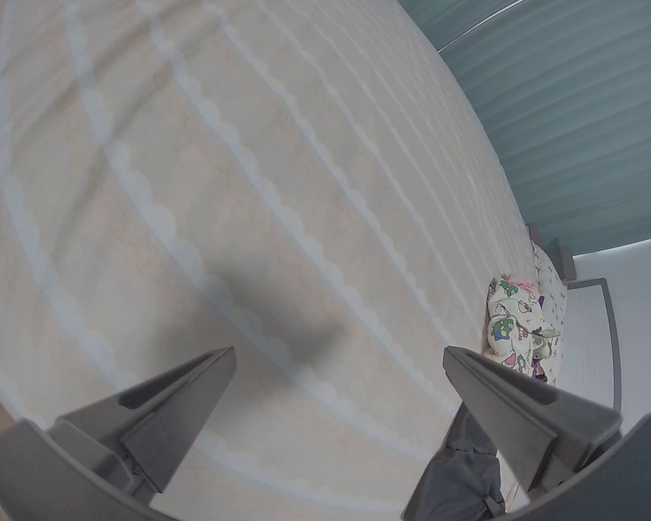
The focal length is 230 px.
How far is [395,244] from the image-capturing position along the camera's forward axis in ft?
0.80

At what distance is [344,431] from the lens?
0.17 metres

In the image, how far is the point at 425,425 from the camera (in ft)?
0.77

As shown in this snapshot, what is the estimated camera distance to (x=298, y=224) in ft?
0.58

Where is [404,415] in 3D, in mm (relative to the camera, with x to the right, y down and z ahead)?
(84, 173, 215)

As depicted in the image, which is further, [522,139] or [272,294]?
[522,139]

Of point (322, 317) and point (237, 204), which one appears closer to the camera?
point (237, 204)

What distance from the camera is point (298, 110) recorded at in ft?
0.63

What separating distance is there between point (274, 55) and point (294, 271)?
22.9 centimetres

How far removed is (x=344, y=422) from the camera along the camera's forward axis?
17.2cm

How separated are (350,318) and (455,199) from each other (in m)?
0.33

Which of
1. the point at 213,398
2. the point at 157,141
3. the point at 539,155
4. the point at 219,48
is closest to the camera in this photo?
the point at 213,398

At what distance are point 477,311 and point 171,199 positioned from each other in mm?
467

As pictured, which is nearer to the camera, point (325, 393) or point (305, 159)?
point (325, 393)

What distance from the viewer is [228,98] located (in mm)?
151

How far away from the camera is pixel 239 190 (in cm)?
15.2

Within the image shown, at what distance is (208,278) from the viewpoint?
133 mm

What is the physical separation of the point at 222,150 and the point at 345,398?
0.22 m

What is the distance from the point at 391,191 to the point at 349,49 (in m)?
0.25

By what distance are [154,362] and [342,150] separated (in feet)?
0.78

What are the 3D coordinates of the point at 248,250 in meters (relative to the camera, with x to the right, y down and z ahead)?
(-0.053, -0.006, 0.151)

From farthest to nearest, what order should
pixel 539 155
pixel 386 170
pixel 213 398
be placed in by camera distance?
pixel 539 155 > pixel 386 170 > pixel 213 398

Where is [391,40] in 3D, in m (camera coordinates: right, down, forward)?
(0.158, -0.534, 0.389)
